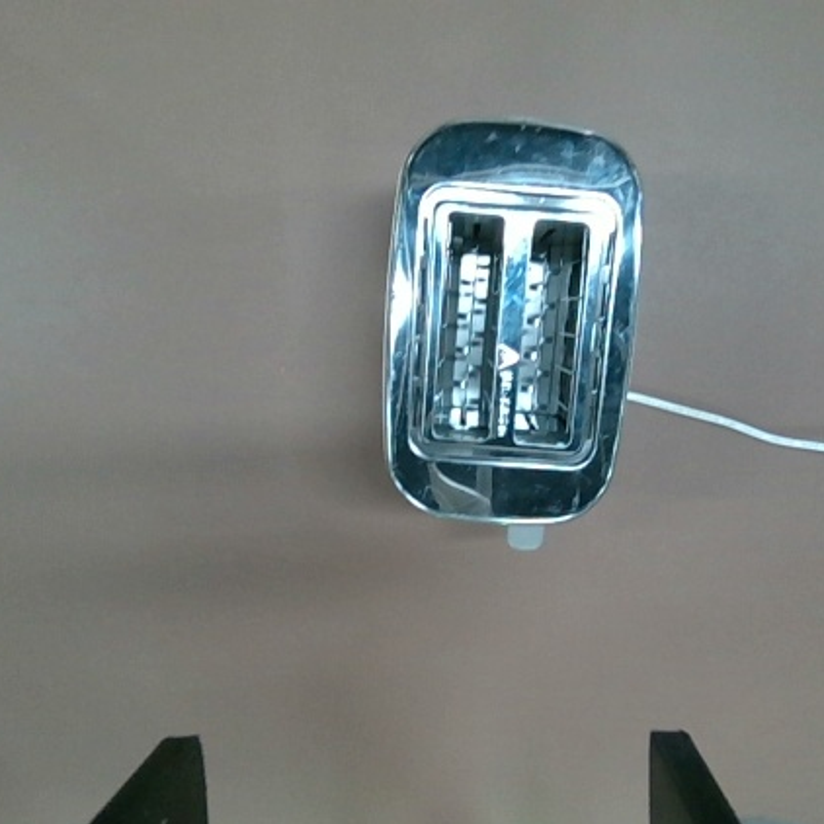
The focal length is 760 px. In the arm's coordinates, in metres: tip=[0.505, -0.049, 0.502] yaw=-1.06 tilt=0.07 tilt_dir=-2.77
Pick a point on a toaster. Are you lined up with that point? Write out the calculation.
Toaster: pixel (512, 323)
Where the gripper would land: (460, 470)
Gap right in the picture ≈ 0.035 m
Gap up in the picture ≈ 0.093 m
Picture right, in the arm's axes = (cos(yaw), sin(yaw)) = (cos(-1.06), sin(-1.06)) = (0.489, -0.872)
Picture up, in the arm's axes = (-sin(yaw), cos(yaw)) = (0.872, 0.489)
Move = gap right · picture right + gap up · picture up = 0.035 · (0.489, -0.872) + 0.093 · (0.872, 0.489) = (0.098, 0.015) m
Goal = tip + move = (0.505, -0.049) + (0.098, 0.015) = (0.603, -0.034) m
Length of the move = √(0.098² + 0.015²) = 0.099 m
Lined up (within 0.02 m)? 0.099 ≥ 0.02, so no
